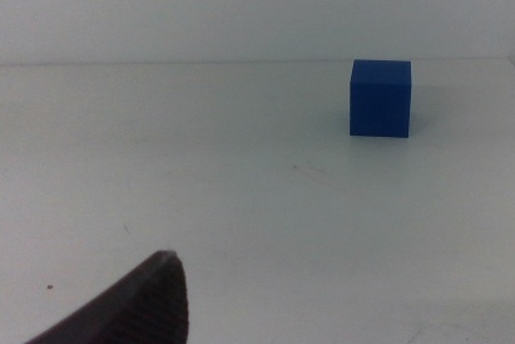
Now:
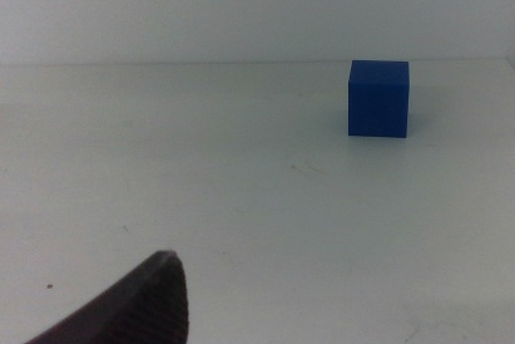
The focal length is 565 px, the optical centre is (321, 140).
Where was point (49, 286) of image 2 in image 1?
[49, 287]
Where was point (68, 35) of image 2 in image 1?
[68, 35]
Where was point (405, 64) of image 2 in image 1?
[407, 64]
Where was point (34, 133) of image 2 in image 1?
[34, 133]
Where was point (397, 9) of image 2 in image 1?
[399, 8]
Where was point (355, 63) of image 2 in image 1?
[357, 62]
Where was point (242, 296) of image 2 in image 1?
[243, 297]
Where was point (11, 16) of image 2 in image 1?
[12, 16]
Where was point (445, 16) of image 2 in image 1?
[447, 16]
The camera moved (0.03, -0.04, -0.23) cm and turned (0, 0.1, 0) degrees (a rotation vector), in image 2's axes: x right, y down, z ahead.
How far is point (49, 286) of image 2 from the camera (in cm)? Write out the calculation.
Match in image 1: (49, 287)
Lens distortion: small
Corrected for the turn = (49, 287) rotated by (0, -0.1, 0) degrees = (48, 287)
Parallax in x = 48 - 49 = -1 px, too small to triangulate
Depth by eye ~ 33.9 cm
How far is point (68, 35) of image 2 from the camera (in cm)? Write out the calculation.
Match in image 1: (68, 35)
Lens distortion: small
Corrected for the turn = (68, 35) rotated by (0, -0.1, 0) degrees = (67, 35)
Parallax in x = 67 - 68 = -1 px, too small to triangulate
Depth by eye ~ 64.6 cm
